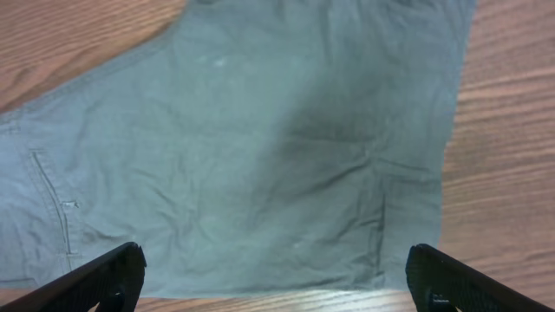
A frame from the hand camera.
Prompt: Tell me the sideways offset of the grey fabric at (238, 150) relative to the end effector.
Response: 39 mm left

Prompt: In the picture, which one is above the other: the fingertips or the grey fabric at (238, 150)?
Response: the grey fabric at (238, 150)

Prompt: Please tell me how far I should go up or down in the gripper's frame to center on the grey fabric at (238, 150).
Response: 44 mm down

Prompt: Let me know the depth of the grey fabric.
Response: 288 mm

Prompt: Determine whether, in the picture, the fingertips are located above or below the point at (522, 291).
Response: above

